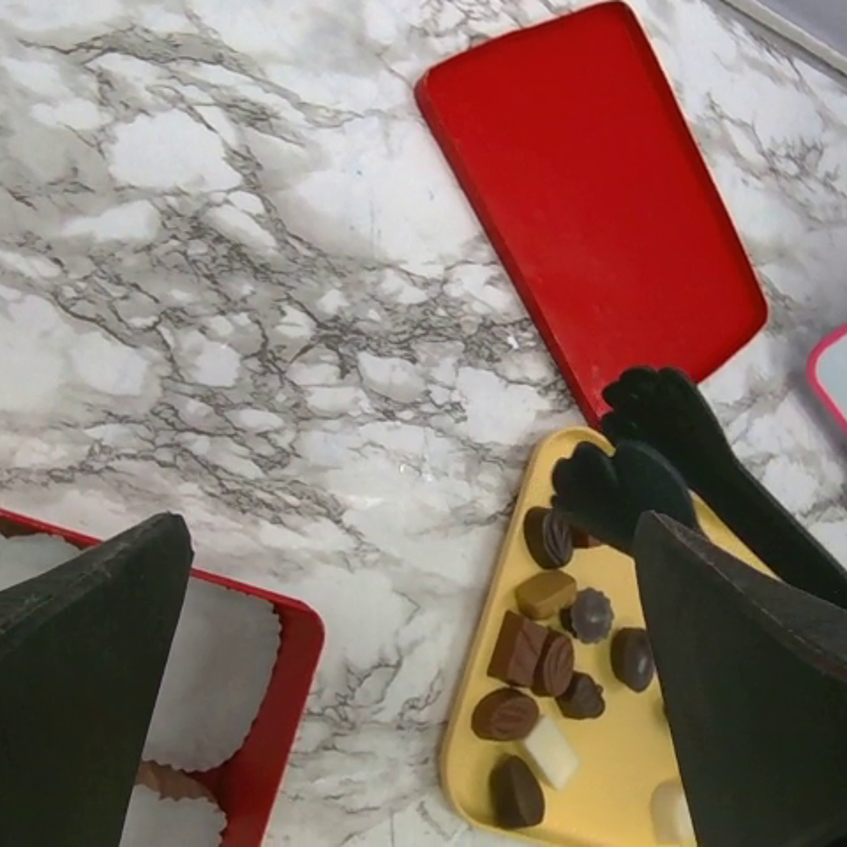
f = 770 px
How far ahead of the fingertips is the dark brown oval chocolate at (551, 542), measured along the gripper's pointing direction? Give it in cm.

around 14.0 cm

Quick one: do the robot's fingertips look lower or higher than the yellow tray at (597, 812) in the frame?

higher

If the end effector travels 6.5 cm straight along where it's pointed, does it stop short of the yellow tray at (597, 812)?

no

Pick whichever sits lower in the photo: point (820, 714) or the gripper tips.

point (820, 714)

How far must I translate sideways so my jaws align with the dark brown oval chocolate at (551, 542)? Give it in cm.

right 6.5 cm

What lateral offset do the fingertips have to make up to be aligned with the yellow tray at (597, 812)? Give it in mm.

right 93 mm

